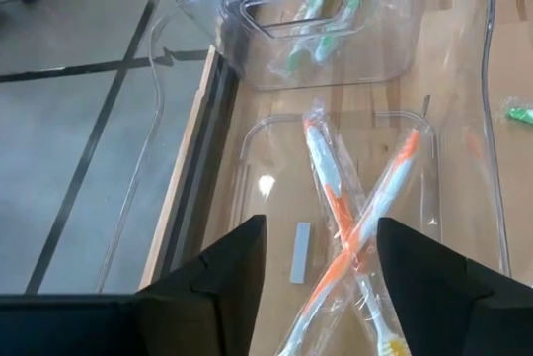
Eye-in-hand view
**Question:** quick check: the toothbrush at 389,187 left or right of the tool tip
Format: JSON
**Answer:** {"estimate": "right"}

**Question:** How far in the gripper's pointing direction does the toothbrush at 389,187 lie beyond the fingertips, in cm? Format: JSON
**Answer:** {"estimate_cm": 9.7}

